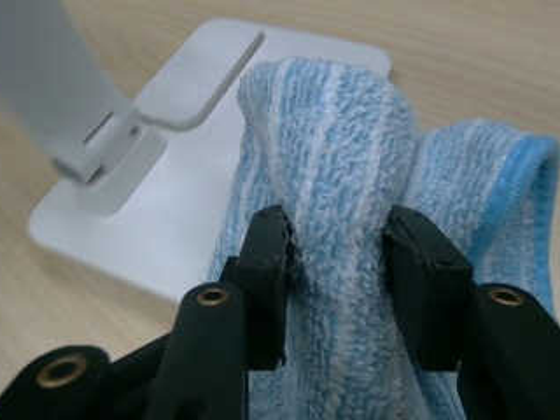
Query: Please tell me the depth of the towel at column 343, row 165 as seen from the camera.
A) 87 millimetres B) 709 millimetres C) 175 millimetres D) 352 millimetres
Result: A
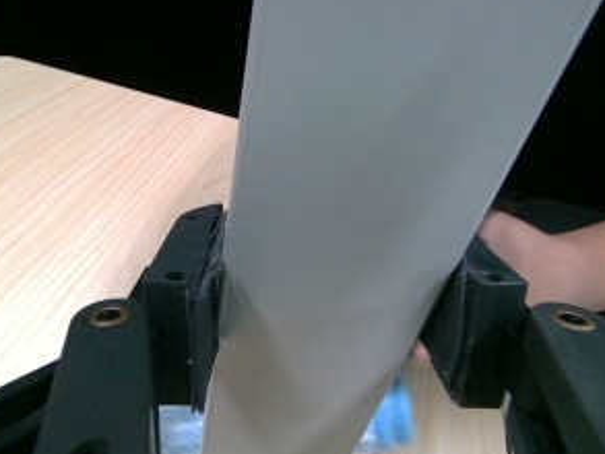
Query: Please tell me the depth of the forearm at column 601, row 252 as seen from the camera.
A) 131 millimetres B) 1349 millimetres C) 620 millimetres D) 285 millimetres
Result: D
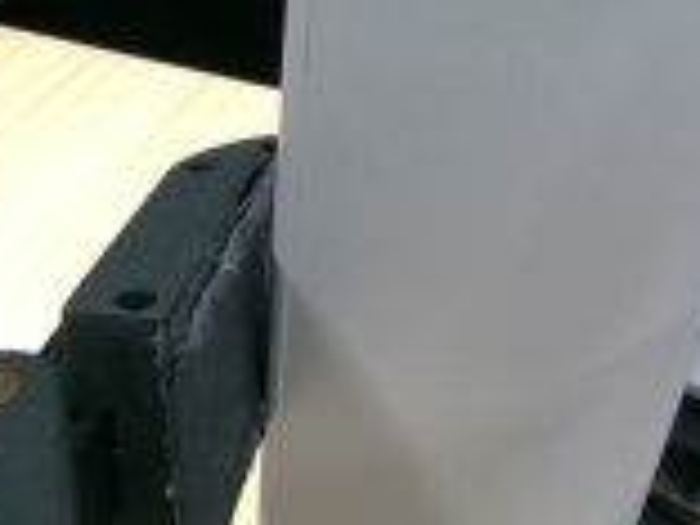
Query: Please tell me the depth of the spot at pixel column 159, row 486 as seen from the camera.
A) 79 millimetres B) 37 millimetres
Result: A
